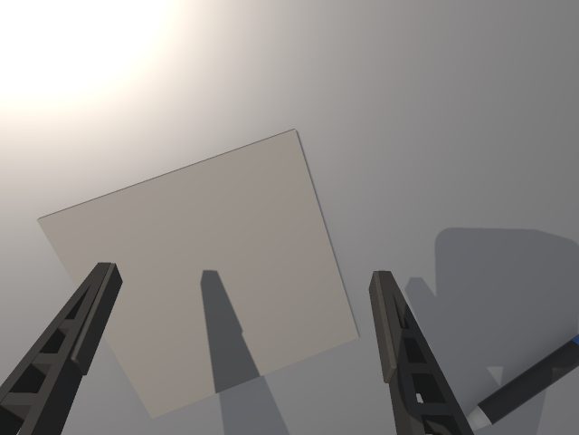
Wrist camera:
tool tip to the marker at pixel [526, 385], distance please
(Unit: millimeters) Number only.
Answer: 194
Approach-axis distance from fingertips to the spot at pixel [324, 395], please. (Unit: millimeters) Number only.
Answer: 18
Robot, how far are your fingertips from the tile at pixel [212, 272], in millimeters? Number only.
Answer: 63
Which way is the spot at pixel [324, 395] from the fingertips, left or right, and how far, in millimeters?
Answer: right by 31
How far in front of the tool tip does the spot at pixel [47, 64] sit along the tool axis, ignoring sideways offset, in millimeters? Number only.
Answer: 68
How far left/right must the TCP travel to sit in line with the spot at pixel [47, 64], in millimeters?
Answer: left by 75
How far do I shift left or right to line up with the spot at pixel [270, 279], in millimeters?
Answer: right by 4
